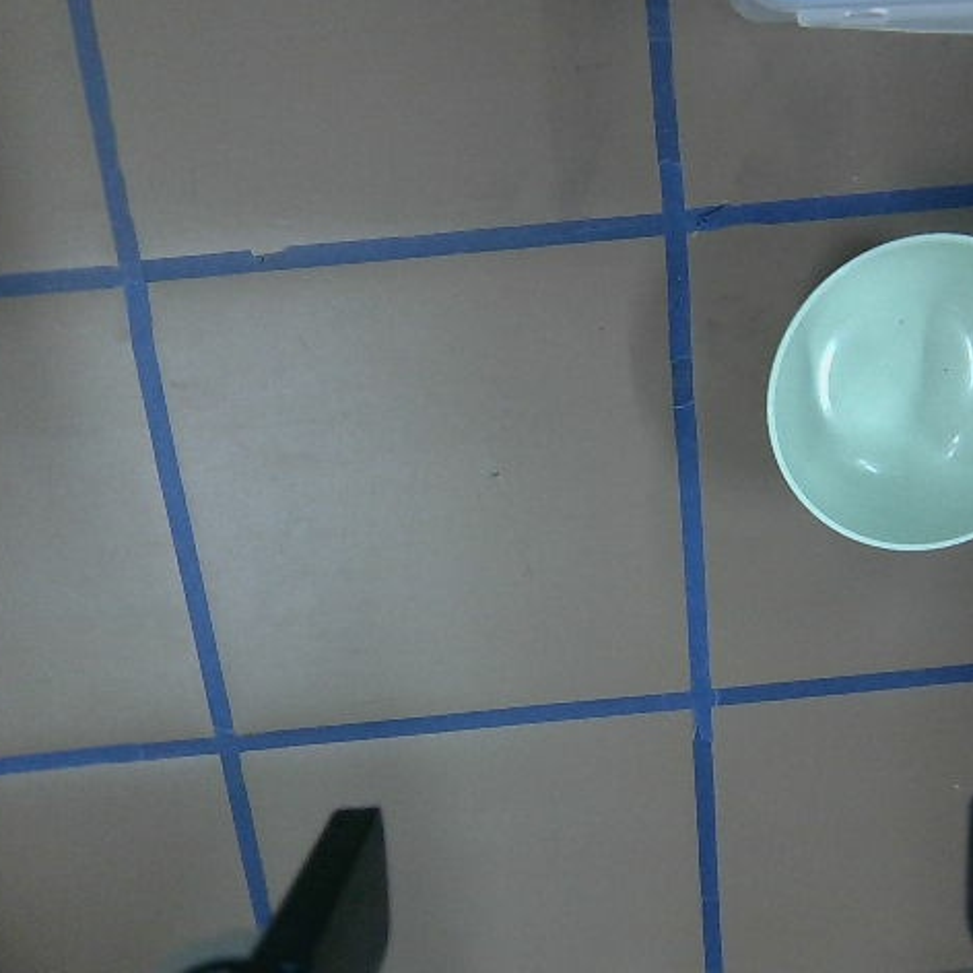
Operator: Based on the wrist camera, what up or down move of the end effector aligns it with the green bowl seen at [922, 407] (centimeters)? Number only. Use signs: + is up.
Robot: 5.8
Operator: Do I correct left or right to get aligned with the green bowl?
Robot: right
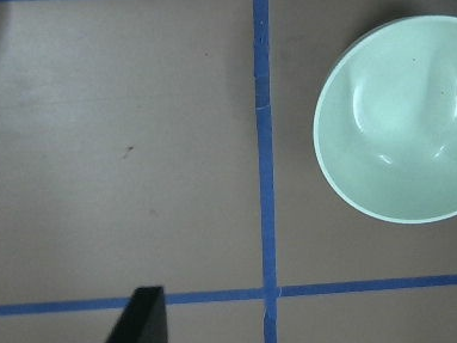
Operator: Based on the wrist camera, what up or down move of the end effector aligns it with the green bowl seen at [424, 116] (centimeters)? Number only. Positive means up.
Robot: 1.8
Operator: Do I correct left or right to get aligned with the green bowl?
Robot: right
